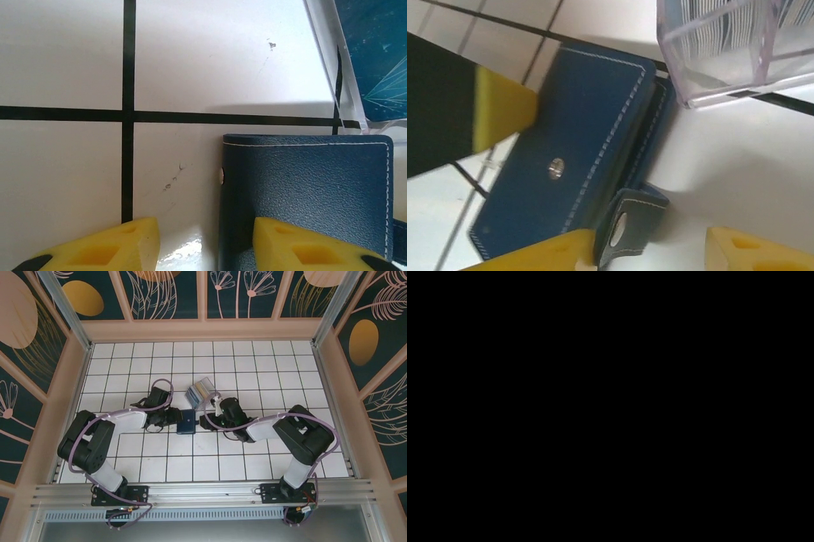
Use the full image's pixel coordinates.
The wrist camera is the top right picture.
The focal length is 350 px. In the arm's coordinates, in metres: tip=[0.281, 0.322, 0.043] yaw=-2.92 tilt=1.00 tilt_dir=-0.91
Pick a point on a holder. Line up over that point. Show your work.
Holder: pixel (574, 141)
Where the gripper would land: (703, 249)
Gap right in the picture: about -0.042 m
Gap up in the picture: about 0.041 m
Picture right, in the arm's axes = (cos(yaw), sin(yaw)) = (cos(-2.92), sin(-2.92)) = (-0.976, -0.220)
Picture up, in the arm's axes = (-sin(yaw), cos(yaw)) = (0.220, -0.976)
Move = gap right * picture right + gap up * picture up = -0.042 * (-0.976, -0.220) + 0.041 * (0.220, -0.976) = (0.050, -0.031) m
New position = tip + move = (0.281, 0.322) + (0.050, -0.031) = (0.331, 0.291) m
Distance to move = sqrt(0.050^2 + (-0.031)^2) = 0.059 m
Lined up before moving (within 0.02 m)? 0.059 >= 0.02, so no
